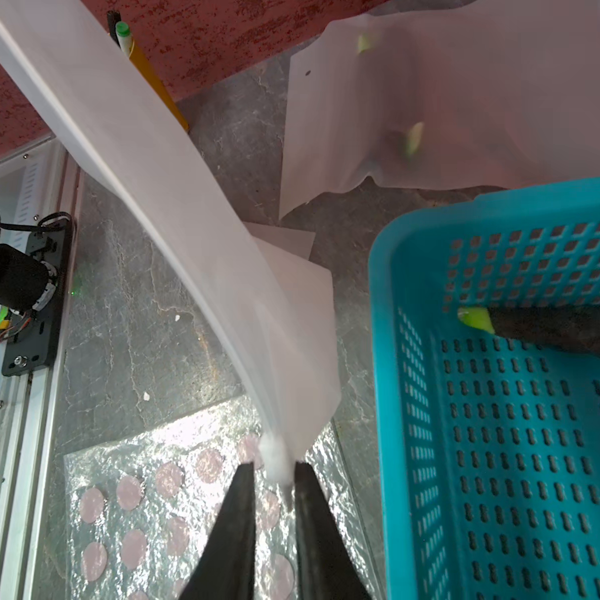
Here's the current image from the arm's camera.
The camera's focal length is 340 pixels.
Compute the distance from the fingertips to the teal basket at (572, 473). Answer in cm. 23.4
